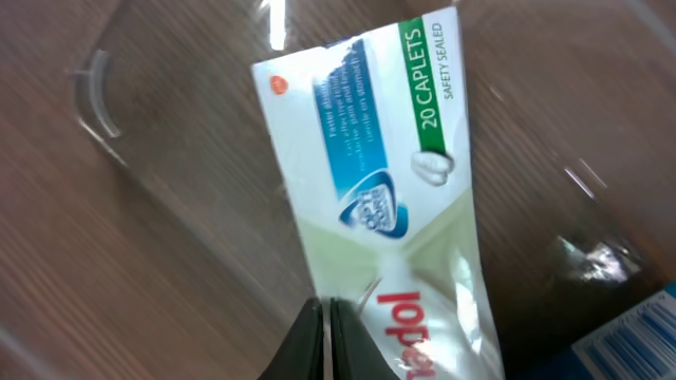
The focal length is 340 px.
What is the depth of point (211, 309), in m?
0.146
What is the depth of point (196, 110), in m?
0.126
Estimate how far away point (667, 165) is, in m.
0.106
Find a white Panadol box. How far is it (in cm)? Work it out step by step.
Pixel: (364, 101)
Edge pixels: (295, 215), (471, 193)
Apparent size = √((471 - 295)² + (215 - 193)²) = 177 px
Physical size ≈ 4.5 cm
Depth = focal length × physical size / apparent size = 340 × 4.5 / 177 = 8.6 cm
